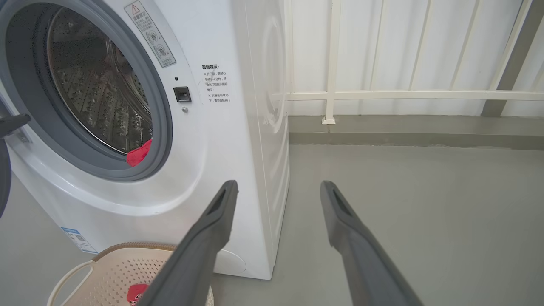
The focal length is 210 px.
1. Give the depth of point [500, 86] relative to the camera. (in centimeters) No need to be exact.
Its depth is about 102 centimeters.
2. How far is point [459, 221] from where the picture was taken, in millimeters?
It's roughly 639 millimeters from the lens.
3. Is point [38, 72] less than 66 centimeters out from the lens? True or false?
true
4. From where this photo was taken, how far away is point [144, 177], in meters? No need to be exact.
Roughly 0.41 meters.
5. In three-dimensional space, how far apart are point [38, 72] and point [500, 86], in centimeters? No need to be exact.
Estimated: 180 centimeters.
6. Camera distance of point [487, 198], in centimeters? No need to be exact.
Roughly 71 centimeters.
